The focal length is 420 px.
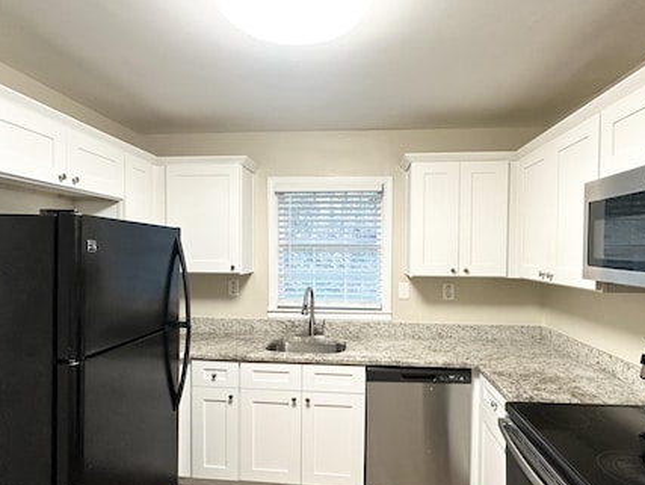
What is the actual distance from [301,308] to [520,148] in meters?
1.93

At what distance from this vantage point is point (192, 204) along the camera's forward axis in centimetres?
296

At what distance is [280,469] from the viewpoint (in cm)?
246

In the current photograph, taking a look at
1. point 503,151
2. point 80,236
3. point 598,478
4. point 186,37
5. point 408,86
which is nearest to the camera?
point 598,478

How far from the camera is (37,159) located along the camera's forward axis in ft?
6.07

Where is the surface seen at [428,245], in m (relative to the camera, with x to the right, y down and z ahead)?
(0.71, 0.03, 2.81)

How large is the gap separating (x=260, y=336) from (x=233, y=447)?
32.7 inches

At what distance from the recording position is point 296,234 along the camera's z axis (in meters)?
3.27

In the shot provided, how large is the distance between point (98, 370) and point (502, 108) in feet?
8.59

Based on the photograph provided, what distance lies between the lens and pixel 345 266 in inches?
127

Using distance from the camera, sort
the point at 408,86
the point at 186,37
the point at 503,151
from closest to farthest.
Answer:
the point at 186,37, the point at 408,86, the point at 503,151

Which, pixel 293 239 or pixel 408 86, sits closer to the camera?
pixel 408 86

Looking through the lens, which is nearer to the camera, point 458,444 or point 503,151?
point 458,444

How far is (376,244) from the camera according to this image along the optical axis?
3.19m

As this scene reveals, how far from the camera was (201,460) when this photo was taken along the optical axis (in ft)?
8.29

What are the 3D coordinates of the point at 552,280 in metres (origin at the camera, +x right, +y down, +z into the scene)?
(1.18, 0.20, 2.13)

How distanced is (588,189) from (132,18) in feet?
6.28

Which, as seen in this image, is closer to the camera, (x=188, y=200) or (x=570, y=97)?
(x=570, y=97)

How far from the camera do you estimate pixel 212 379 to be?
2.53m

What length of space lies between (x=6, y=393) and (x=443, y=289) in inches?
102

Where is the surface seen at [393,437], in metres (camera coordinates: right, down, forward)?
(0.42, 1.15, 2.39)

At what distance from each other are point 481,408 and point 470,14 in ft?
6.35

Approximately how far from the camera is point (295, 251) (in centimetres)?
327
